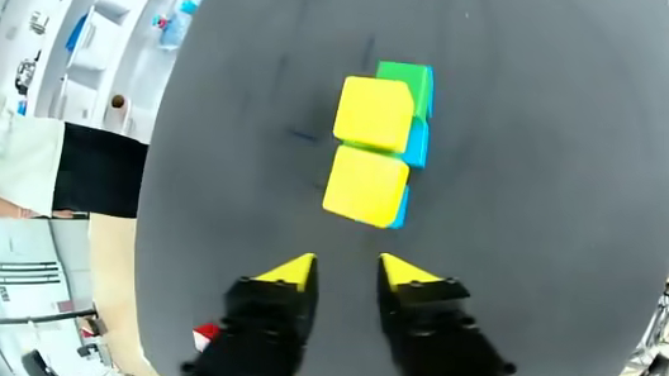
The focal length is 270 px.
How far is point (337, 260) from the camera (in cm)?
20.8
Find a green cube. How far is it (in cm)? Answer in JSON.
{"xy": [414, 75], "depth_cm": 14.5}
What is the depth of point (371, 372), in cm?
18.3
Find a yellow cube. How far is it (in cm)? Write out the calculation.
Position in the image: (366, 181)
Edges: (356, 220), (375, 154)
Span in the image = sqrt((375 - 356)^2 + (220 - 154)^2) = 69 px
Physical span: about 3.1 cm
Depth = focal length * physical span / span in the image = 270 * 3.1 / 69 = 12.1 cm
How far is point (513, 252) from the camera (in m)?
0.163
